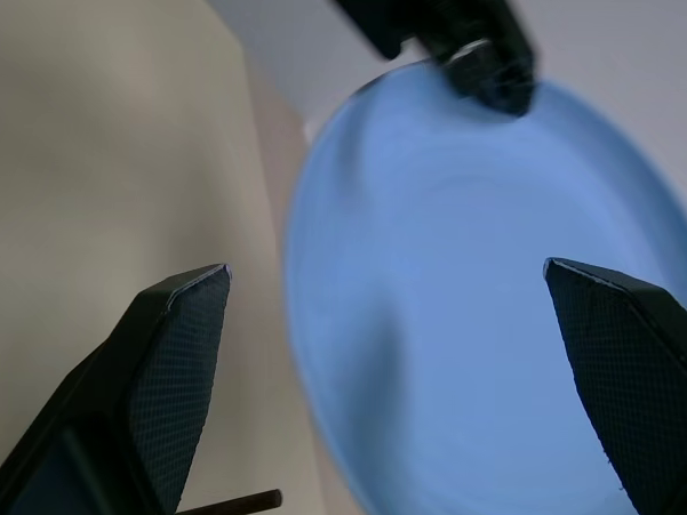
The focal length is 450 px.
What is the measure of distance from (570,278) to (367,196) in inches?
2.99

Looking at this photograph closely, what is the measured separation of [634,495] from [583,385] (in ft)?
0.07

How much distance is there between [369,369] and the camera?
0.431 feet

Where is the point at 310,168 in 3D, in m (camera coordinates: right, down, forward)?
(-0.010, -0.026, 0.132)

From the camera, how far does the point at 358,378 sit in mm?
127

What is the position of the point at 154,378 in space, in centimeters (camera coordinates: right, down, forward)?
(-2.7, 1.7, 6.5)

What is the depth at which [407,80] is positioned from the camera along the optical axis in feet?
0.55

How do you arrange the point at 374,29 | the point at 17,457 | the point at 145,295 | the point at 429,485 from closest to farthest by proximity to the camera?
1. the point at 17,457
2. the point at 145,295
3. the point at 429,485
4. the point at 374,29

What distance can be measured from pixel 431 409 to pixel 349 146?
87mm

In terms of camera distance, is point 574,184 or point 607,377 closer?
point 607,377

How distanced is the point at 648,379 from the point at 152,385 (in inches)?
2.92

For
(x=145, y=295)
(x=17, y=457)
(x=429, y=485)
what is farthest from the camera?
(x=429, y=485)

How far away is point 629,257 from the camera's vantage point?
0.20 metres

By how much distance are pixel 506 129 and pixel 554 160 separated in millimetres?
28

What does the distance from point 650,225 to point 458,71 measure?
0.11m

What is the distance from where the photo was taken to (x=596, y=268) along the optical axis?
0.297 ft

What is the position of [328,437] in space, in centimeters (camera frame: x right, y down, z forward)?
(-0.4, 4.4, 11.1)

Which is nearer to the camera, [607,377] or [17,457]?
[17,457]

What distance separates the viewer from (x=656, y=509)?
67mm

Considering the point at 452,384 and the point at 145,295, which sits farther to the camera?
the point at 452,384

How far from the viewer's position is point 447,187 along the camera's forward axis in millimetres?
177

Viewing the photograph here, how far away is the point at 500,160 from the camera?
190 mm

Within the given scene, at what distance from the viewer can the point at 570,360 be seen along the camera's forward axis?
3.67 inches
